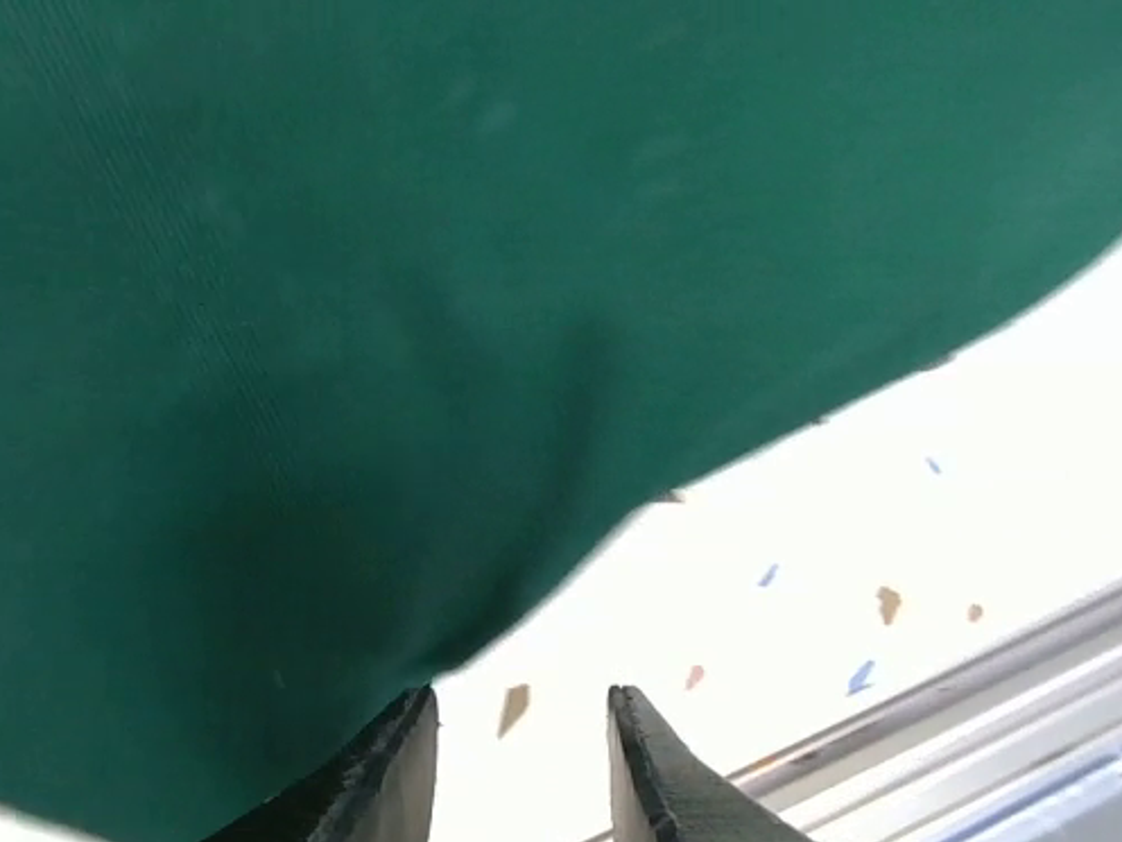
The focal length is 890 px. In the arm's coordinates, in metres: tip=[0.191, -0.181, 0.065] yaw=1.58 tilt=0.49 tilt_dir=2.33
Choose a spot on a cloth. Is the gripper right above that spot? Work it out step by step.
Cloth: at (274, 329)
Going straight down, the gripper lands at: (457, 573)
Gap right in the picture ≈ -0.028 m
Gap up in the picture ≈ 0.055 m
Picture right, in the arm's axes = (cos(yaw), sin(yaw)) = (cos(1.58), sin(1.58)) = (-0.009, 1.000)
Picture up, in the arm's axes = (-sin(yaw), cos(yaw)) = (-1.000, -0.009)
Move = gap right * picture right + gap up * picture up = -0.028 * (-0.009, 1.000) + 0.055 * (-1.000, -0.009) = (-0.055, -0.028) m
New position = tip + move = (0.191, -0.181) + (-0.055, -0.028) = (0.136, -0.209) m
Distance to move = sqrt((-0.055)^2 + (-0.028)^2) = 0.062 m
Lined up (within 0.02 m)? 0.062 >= 0.02, so no
